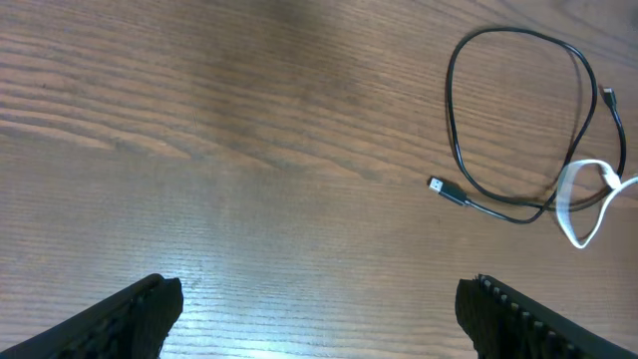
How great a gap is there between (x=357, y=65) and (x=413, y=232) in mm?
183

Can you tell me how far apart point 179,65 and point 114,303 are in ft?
0.847

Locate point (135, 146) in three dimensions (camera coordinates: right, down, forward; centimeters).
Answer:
(-15.9, -2.9, 27.4)

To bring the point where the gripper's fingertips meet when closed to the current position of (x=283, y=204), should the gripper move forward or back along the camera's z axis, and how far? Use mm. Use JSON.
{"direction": "forward", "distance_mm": 211}

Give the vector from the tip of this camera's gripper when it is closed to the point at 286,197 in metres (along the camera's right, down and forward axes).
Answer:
(-0.032, -0.017, 0.211)

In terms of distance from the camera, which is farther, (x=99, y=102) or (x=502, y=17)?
(x=502, y=17)

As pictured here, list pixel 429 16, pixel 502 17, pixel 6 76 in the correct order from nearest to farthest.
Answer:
1. pixel 6 76
2. pixel 429 16
3. pixel 502 17

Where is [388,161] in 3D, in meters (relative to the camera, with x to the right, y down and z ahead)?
(0.069, -0.019, 0.335)

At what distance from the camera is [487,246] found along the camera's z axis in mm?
365

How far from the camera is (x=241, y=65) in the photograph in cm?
29.8

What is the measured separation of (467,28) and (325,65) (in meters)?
0.177

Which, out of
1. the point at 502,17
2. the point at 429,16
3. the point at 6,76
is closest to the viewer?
the point at 6,76

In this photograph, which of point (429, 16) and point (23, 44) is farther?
point (429, 16)

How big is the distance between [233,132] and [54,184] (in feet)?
0.486

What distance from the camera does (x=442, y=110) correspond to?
0.353 meters

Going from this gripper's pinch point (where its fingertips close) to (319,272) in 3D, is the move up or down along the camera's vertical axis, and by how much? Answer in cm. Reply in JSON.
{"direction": "down", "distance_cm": 5.6}

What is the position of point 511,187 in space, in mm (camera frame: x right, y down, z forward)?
(222, 9, 376)

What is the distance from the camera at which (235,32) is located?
29.7 centimetres

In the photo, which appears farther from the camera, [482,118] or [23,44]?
[482,118]

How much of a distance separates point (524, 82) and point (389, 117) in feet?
0.614

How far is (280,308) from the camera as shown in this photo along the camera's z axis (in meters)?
0.303

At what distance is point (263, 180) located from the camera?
30.1cm

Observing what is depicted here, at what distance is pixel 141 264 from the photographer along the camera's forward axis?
0.273 metres

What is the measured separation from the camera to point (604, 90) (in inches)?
16.37

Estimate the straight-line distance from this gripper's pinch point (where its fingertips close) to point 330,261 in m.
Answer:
0.227

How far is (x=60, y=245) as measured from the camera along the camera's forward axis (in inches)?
10.16

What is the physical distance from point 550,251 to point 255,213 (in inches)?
13.99
